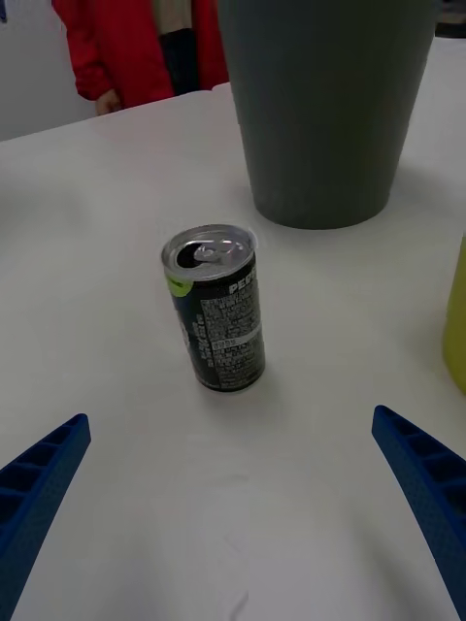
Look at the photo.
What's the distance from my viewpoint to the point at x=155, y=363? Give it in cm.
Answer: 28.7 centimeters
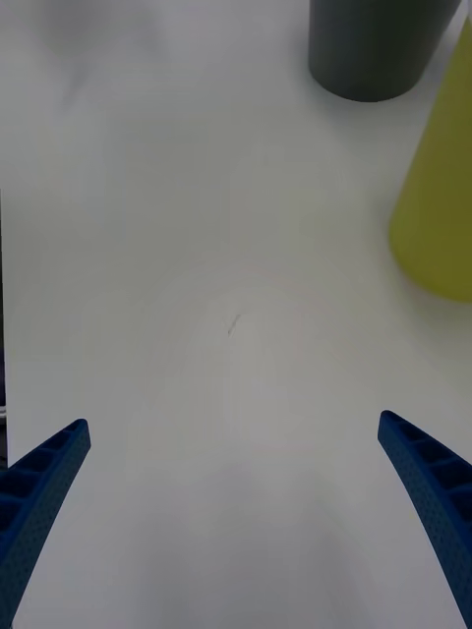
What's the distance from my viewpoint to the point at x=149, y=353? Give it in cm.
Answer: 37.6 centimeters
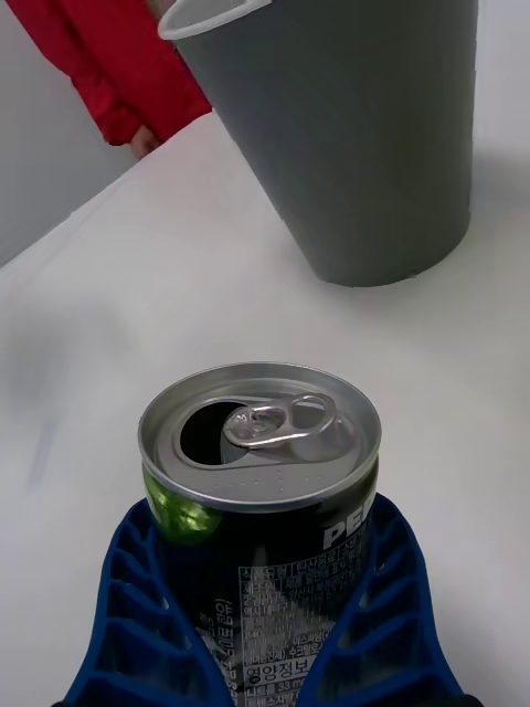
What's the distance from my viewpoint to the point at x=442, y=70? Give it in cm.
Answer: 25.4 centimeters
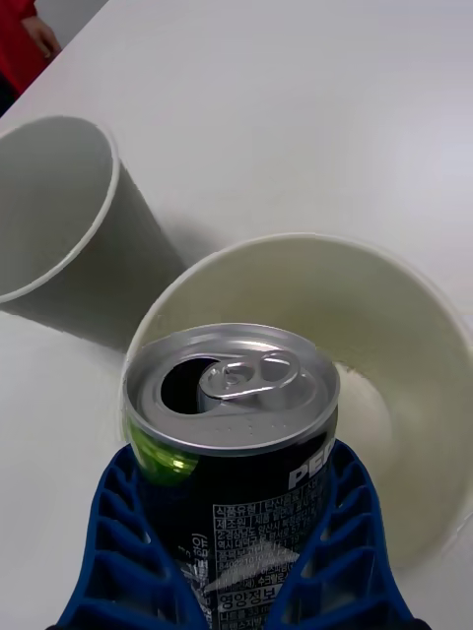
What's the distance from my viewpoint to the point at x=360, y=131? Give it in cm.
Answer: 55.2 centimeters
